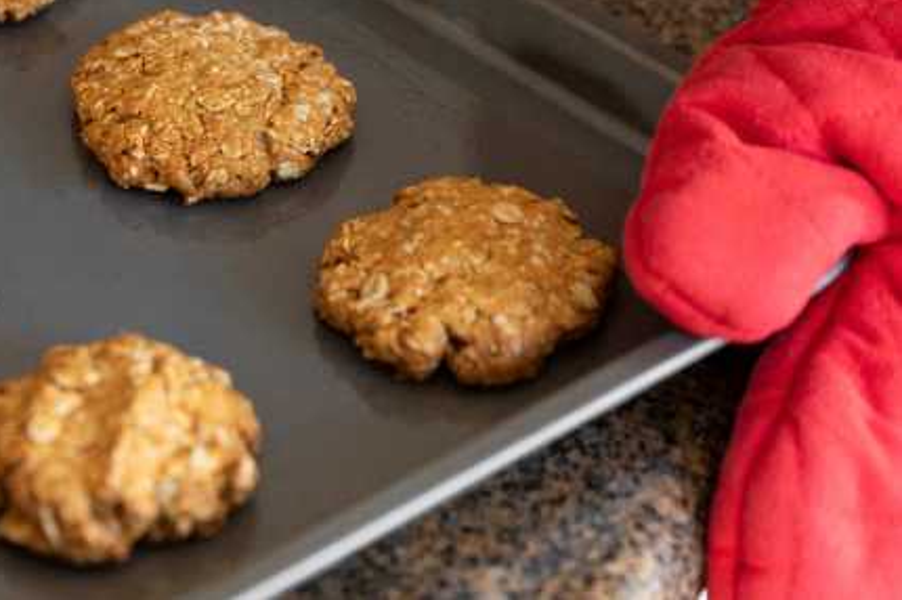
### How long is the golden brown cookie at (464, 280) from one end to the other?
7.3 cm

